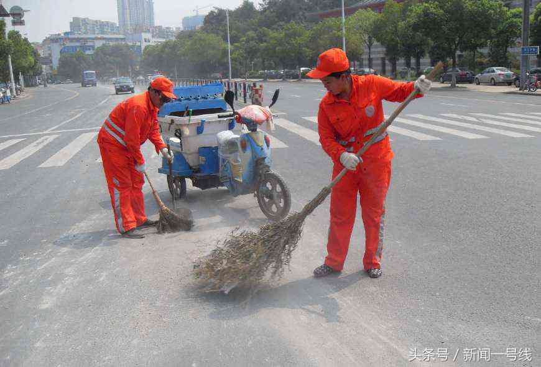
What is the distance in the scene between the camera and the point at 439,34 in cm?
3488

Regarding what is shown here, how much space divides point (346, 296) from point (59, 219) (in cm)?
402

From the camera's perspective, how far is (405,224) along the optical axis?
5.82m

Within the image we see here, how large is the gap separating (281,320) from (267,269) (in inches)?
21.5

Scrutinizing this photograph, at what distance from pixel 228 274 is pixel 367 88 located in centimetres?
173

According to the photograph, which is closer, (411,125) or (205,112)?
(205,112)

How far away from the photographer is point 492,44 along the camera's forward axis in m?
46.6

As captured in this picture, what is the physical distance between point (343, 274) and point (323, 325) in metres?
0.95

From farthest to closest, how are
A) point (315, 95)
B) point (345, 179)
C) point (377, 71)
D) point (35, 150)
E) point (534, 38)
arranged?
point (377, 71) > point (534, 38) > point (315, 95) > point (35, 150) > point (345, 179)

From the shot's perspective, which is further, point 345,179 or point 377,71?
point 377,71

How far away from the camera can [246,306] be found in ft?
12.9

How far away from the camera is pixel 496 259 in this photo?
15.4ft

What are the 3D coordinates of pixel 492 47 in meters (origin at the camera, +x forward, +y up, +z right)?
(47.50, 11.71, 19.16)

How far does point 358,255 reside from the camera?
4.93m

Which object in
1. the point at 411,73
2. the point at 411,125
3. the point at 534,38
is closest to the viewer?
the point at 411,125

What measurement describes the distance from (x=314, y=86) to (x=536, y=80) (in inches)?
861

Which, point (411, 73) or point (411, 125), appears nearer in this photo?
point (411, 125)

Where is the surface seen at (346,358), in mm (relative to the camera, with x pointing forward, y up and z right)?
(3160, -1003, 433)

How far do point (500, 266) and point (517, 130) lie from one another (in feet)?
30.6

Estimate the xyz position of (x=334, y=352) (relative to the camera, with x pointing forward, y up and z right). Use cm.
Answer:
(324, -99, 37)

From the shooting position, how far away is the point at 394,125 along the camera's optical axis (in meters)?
14.7

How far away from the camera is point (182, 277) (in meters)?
4.55

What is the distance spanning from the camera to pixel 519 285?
4.11 m
